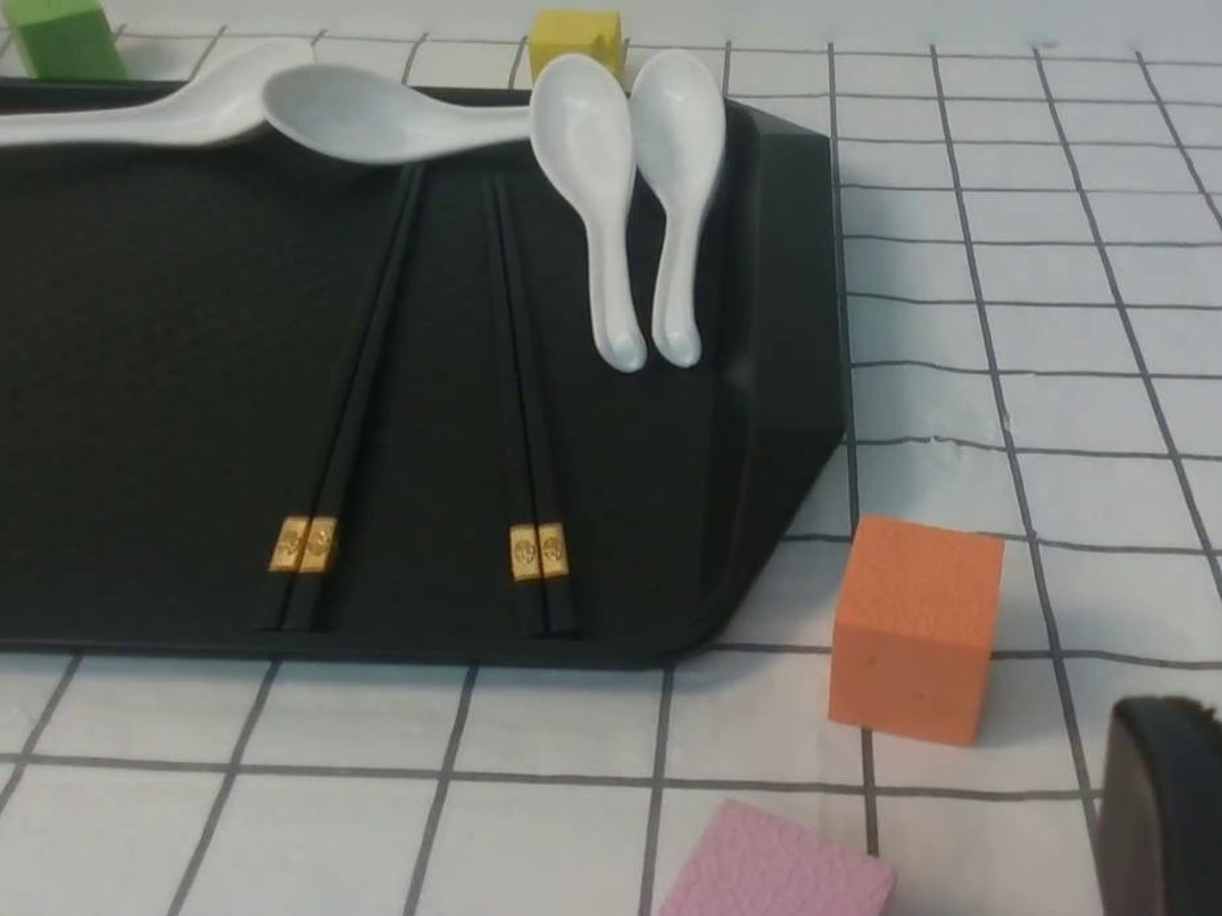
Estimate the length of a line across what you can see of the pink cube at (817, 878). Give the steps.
True size ≈ 3.8 cm
Opposite edges: (675, 878), (895, 878)
Size in pixels = 895 - 675 = 220 px
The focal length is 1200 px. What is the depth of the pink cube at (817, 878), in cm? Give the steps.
Distance = focal length × true size / size in pixels = 1200 × 3.8 / 220 = 20.7 cm
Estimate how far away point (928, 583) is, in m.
0.254
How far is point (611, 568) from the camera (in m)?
0.301
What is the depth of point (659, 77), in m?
0.435
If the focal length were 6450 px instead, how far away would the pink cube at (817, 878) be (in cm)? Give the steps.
Distance = focal length × true size / size in pixels = 6450 × 3.8 / 220 = 111.4 cm
